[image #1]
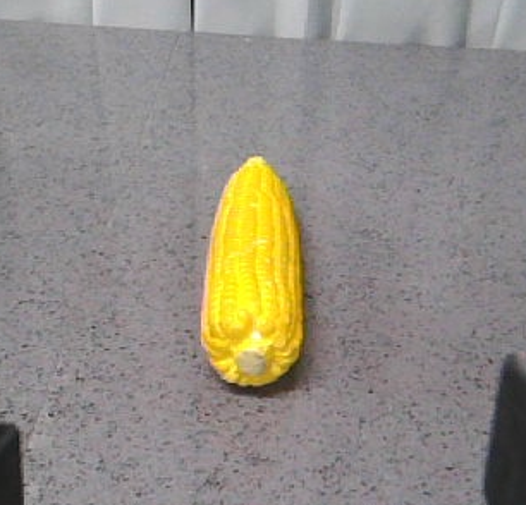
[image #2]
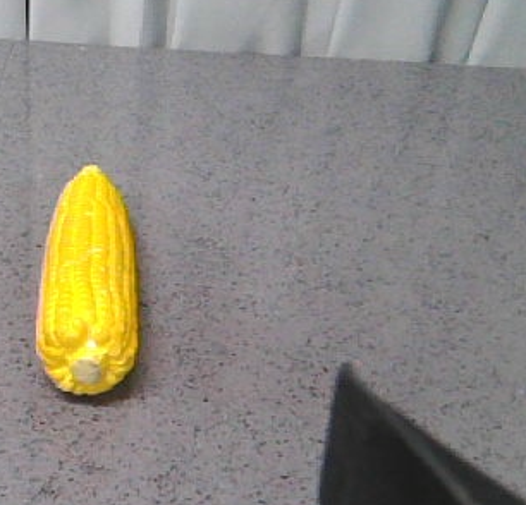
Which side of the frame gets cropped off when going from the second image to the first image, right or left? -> right
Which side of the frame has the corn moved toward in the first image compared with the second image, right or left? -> right
